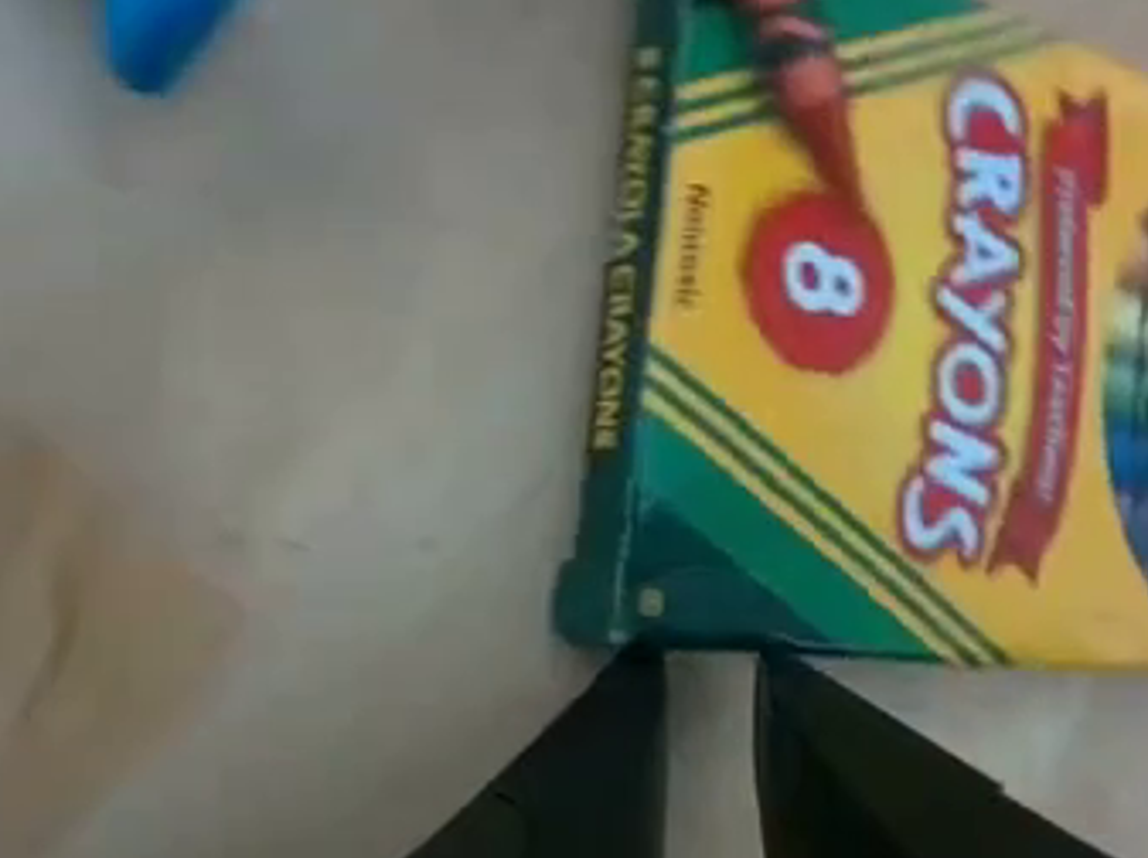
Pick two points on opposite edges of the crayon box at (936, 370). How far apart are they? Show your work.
Real size ≈ 6.7 cm
Opposite edges: (902, 657), (981, 4)
Size in pixels = √((981 − 902)² + (657 − 4)²) = 658 px
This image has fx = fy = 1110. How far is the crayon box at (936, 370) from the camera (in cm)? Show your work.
Distance = focal length × real size ÷ size in pixels = 1110 × 6.7 ÷ 658 = 11.3 cm
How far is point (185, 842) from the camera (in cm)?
8.0
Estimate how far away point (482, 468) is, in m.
0.092
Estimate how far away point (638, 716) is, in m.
0.089
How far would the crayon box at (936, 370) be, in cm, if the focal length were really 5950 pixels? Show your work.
Distance = focal length × real size ÷ size in pixels = 5950 × 6.7 ÷ 658 = 60.6 cm
